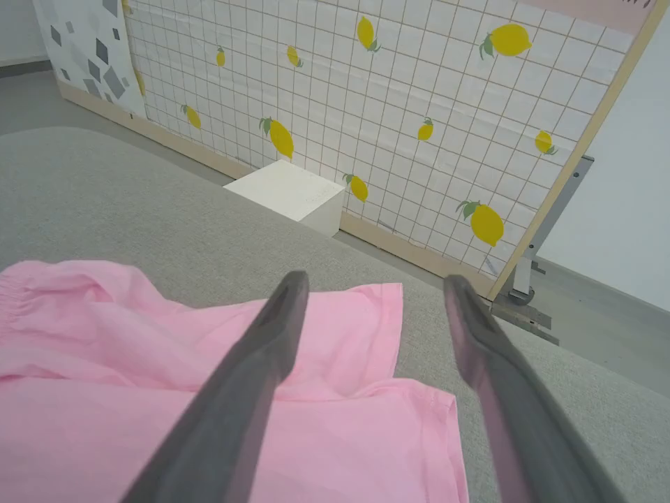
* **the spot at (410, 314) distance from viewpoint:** 12.6 inches
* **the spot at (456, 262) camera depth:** 34.4 inches
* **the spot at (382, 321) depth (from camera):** 11.6 inches
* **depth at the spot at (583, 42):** 20.8 inches
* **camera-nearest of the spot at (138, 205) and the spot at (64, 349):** the spot at (64, 349)
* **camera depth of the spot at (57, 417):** 7.1 inches
